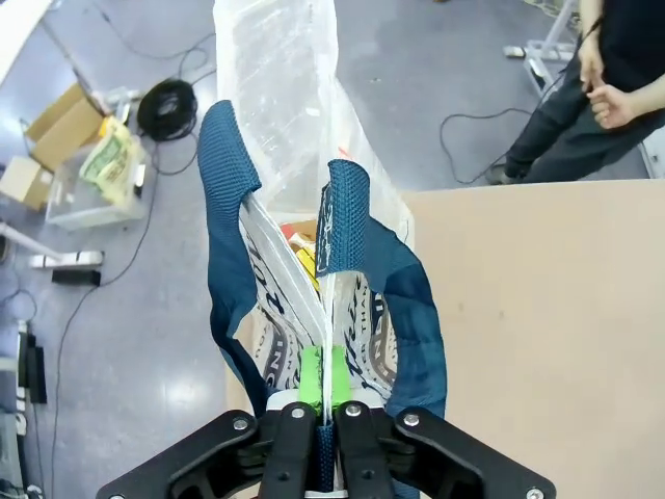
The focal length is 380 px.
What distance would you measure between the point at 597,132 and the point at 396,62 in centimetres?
120.6

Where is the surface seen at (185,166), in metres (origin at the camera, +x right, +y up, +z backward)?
(-0.666, 0.434, -1.685)

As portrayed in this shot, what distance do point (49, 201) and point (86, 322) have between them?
0.663 m

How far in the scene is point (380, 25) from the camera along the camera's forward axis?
1.787 meters

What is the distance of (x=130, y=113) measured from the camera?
1793mm

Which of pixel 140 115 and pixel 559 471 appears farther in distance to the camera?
pixel 140 115

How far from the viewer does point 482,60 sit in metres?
1.677

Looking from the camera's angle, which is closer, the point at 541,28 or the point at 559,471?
the point at 559,471

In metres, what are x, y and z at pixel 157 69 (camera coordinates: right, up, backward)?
(-0.973, 1.096, -1.856)

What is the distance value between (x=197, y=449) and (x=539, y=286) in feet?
1.720

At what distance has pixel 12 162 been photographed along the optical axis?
153.1cm

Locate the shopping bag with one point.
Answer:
(282, 125)

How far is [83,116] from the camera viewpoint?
1.475m

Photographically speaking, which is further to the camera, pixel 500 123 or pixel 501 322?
pixel 500 123

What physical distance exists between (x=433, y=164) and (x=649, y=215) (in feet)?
3.520

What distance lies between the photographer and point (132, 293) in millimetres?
1535

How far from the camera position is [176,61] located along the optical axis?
186.0 centimetres

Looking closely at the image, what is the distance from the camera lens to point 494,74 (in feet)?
5.395
